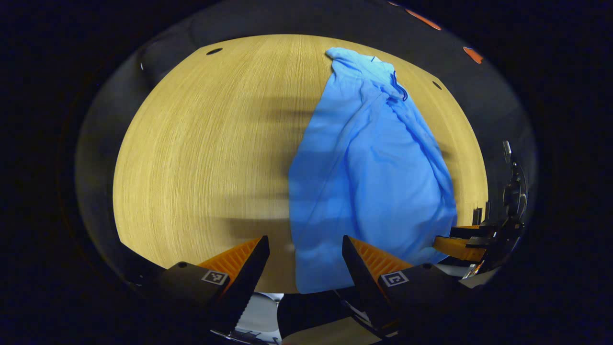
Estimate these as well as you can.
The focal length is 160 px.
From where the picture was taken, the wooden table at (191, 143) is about 19.3 centimeters away.
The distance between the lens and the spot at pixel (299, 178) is 19.8 centimeters.
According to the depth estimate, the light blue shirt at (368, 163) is 20.5 centimeters from the camera.
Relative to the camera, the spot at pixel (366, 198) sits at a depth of 19.5 centimeters.
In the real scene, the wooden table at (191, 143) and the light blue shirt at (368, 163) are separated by 27.8 centimeters, point to point.
